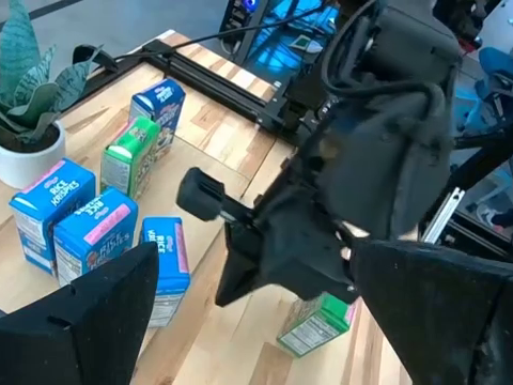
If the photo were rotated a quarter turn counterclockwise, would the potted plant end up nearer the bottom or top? Bottom.
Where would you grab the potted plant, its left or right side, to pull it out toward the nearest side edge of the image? Left.
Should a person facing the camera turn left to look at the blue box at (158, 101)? No.
